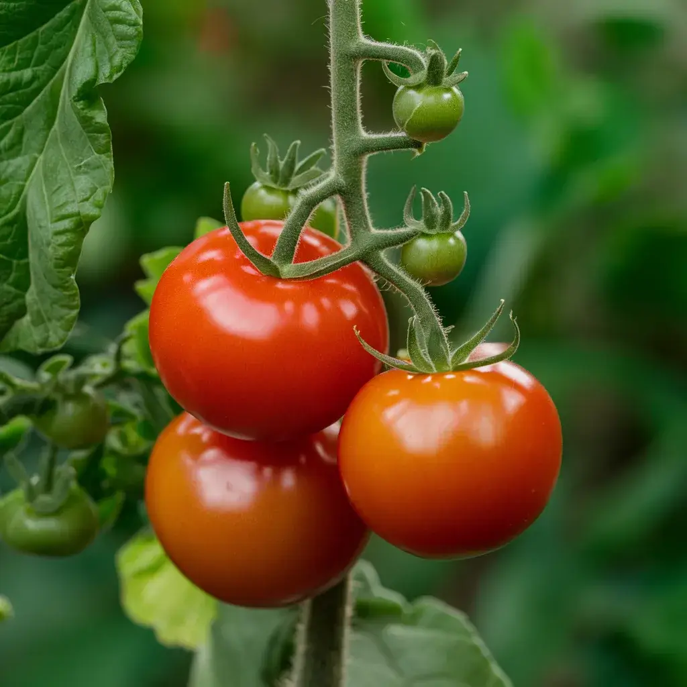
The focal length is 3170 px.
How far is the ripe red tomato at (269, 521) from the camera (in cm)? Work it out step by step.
Edge pixels: (150, 522), (363, 522)
Real size ≈ 5.9 cm
Size in pixels = 363 - 150 = 213 px
Depth = focal length * real size / size in pixels = 3170 * 5.9 / 213 = 87.8 cm
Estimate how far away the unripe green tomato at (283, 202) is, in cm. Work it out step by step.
Edge pixels: (241, 201), (336, 219)
Real size ≈ 2.7 cm
Size in pixels = sqrt((336 - 241)^2 + (219 - 201)^2) = 97 px
Depth = focal length * real size / size in pixels = 3170 * 2.7 / 97 = 88.2 cm
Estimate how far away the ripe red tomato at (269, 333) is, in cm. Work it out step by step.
Edge pixels: (149, 333), (388, 333)
Real size ≈ 6.3 cm
Size in pixels = 388 - 149 = 239 px
Depth = focal length * real size / size in pixels = 3170 * 6.3 / 239 = 83.6 cm
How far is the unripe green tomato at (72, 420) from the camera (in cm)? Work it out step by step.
Edge pixels: (35, 421), (109, 421)
Real size ≈ 2.1 cm
Size in pixels = 109 - 35 = 74 px
Depth = focal length * real size / size in pixels = 3170 * 2.1 / 74 = 90.0 cm
